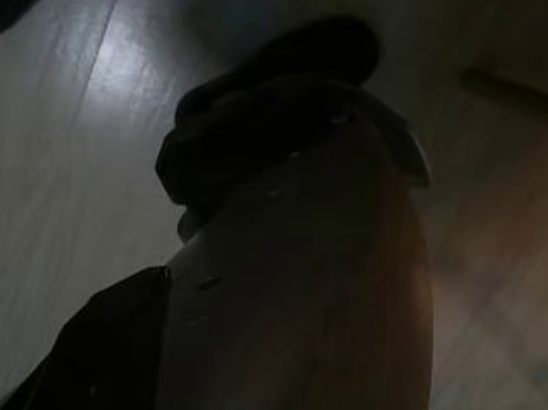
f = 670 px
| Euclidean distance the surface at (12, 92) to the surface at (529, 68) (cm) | 44 |
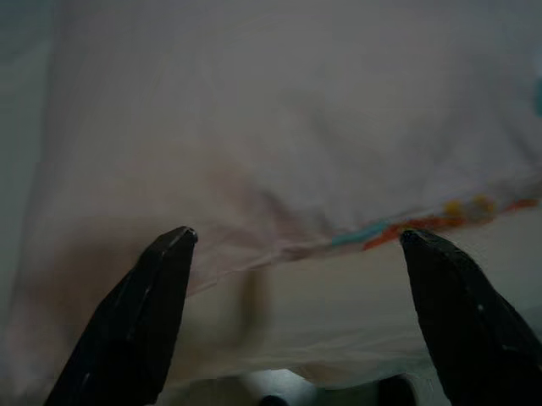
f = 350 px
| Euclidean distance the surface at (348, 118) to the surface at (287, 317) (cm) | 17 |
